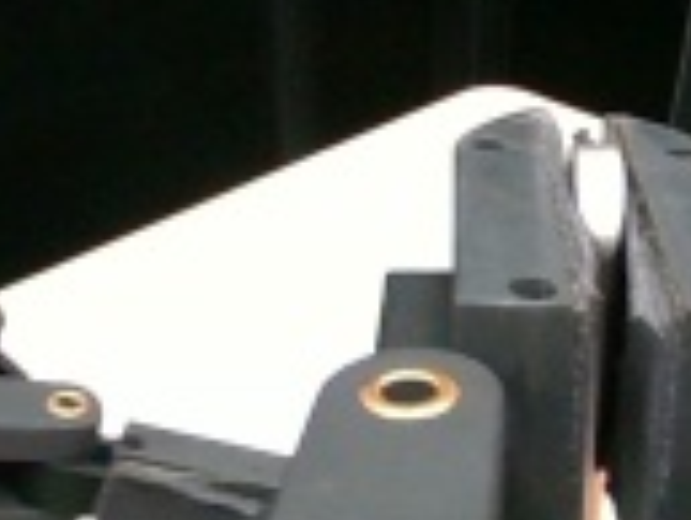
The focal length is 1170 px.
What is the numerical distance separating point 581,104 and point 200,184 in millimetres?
537

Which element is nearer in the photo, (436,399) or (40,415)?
(436,399)

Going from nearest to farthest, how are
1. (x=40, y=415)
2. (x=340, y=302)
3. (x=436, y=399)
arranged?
(x=436, y=399) < (x=40, y=415) < (x=340, y=302)

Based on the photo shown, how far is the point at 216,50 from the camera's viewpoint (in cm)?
136.2

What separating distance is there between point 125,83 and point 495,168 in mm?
1239

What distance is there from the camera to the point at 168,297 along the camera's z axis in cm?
50.3

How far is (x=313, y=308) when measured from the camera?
489mm

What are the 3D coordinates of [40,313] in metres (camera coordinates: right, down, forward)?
(-0.123, 0.021, 0.497)

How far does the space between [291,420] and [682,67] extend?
118.0 cm

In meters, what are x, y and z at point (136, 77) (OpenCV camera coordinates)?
(-0.226, -0.202, 1.306)

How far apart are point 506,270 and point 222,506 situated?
0.082m

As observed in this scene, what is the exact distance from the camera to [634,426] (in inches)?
3.32

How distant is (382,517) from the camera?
6.2 centimetres

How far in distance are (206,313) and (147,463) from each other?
0.337 m

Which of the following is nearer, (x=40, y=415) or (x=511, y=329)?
(x=511, y=329)

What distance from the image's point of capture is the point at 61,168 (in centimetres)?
128.3

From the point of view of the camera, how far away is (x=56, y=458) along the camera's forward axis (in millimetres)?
155

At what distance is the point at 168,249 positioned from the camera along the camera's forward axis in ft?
1.763

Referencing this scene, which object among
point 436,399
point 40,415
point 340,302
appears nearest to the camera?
point 436,399

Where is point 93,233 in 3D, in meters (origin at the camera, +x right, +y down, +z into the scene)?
(-0.275, -0.032, 1.340)

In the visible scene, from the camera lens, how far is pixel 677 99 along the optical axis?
148.8 cm

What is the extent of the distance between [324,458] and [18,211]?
124.8cm
